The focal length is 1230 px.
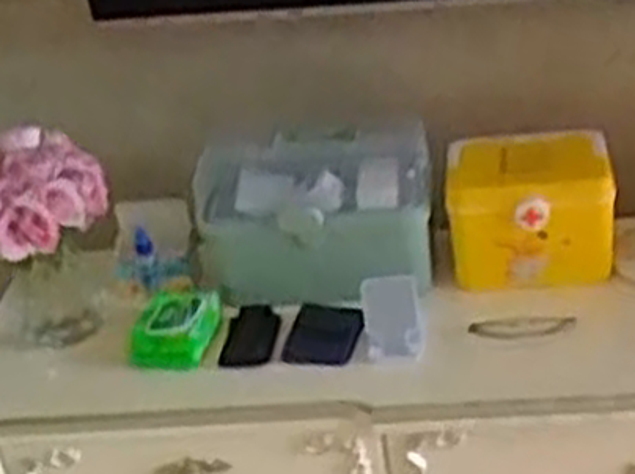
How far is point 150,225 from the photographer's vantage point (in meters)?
1.65

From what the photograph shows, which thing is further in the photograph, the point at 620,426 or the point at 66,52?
the point at 66,52

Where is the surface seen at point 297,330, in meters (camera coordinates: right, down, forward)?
(-0.024, 0.118, 1.562)

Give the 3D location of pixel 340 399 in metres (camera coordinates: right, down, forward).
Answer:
(0.027, 0.191, 1.443)

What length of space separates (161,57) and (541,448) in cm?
75.9

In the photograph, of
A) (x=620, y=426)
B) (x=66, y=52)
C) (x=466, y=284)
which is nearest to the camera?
(x=620, y=426)

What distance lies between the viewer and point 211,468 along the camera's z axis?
1.50 m

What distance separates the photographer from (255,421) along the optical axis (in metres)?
1.46

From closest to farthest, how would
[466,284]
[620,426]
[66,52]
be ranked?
1. [620,426]
2. [466,284]
3. [66,52]

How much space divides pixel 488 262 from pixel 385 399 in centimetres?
25.6

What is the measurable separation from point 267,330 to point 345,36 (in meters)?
0.41

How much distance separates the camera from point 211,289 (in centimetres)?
163.6

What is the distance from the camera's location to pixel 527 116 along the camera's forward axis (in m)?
1.87

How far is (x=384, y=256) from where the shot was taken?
1584mm

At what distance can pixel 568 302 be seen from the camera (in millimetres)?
1558

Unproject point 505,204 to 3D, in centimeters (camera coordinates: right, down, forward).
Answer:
(23.4, -4.1, 152.9)

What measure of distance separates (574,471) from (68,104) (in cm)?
91.1

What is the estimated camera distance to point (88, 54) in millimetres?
1788

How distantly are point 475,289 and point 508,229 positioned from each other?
0.330ft

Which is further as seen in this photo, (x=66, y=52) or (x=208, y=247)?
(x=66, y=52)

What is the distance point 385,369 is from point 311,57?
1.586 ft

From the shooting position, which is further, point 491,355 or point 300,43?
point 300,43

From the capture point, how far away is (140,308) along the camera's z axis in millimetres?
1587
